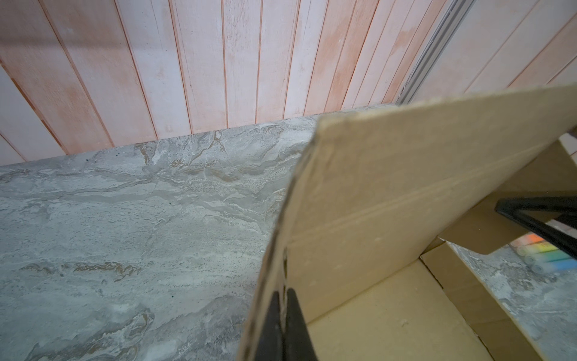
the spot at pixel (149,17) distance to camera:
28.8 cm
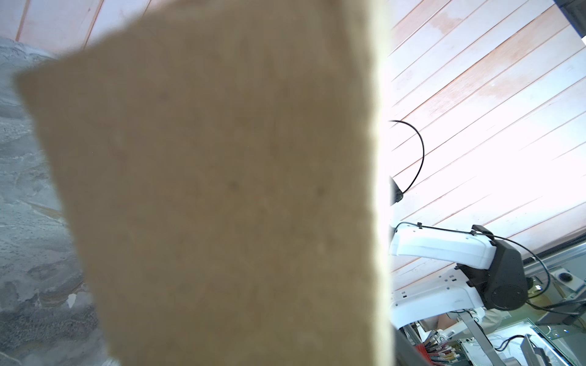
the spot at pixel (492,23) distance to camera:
61.0 cm
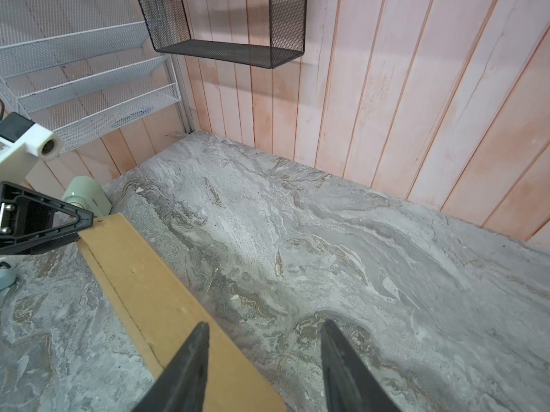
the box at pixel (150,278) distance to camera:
22.0 cm
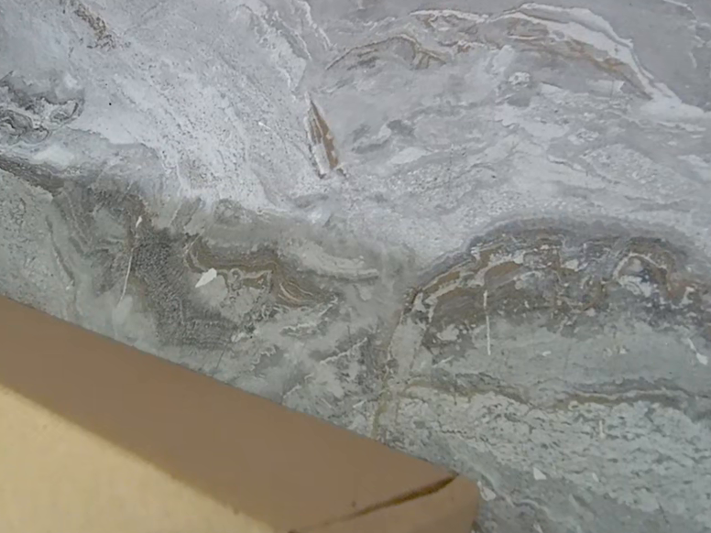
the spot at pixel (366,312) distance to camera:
28.7 cm
